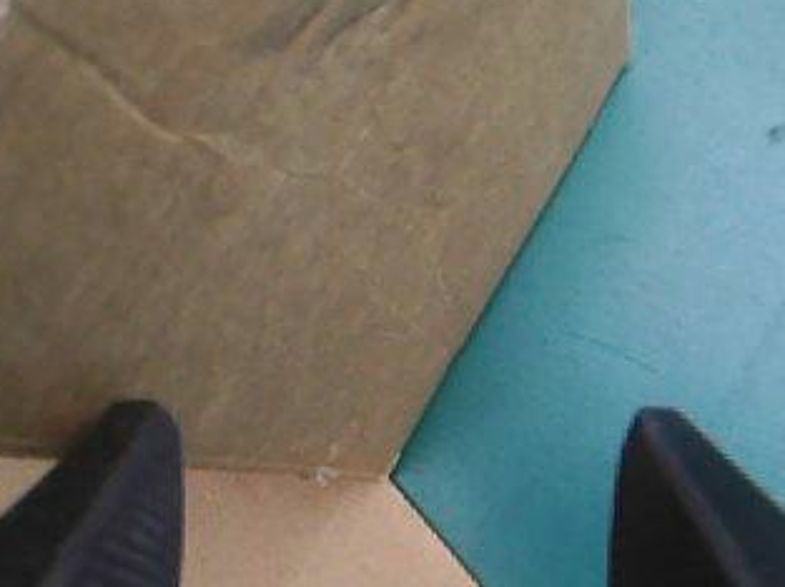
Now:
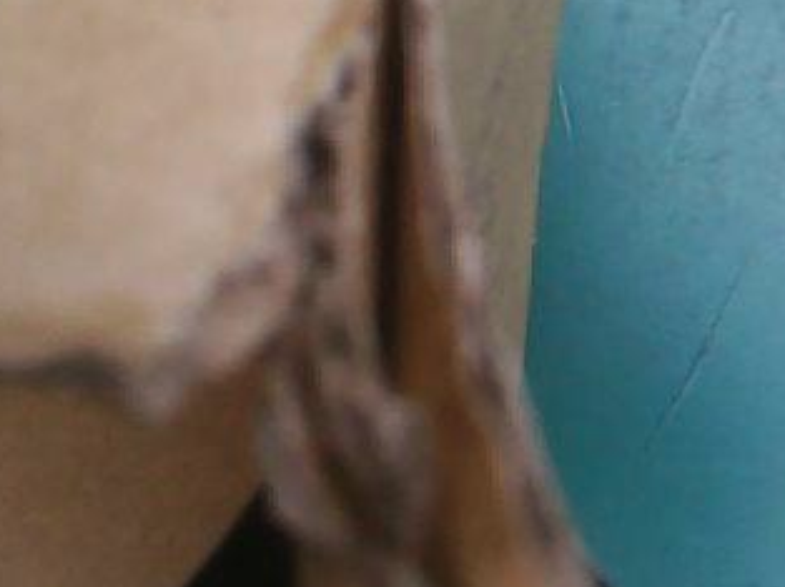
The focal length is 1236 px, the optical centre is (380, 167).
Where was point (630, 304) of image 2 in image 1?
hidden
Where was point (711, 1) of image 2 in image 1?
out of view
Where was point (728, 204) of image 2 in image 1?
out of view
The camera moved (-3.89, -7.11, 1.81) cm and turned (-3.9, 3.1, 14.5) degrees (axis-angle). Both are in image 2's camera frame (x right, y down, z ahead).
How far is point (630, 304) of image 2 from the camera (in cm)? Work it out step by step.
Same point in image 1: hidden, so can't triangulate
Depth by eye ≈ 24.3 cm
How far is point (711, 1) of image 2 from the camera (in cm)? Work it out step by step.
Same point in image 1: out of view, so can't triangulate
Depth by eye ≈ 24.5 cm
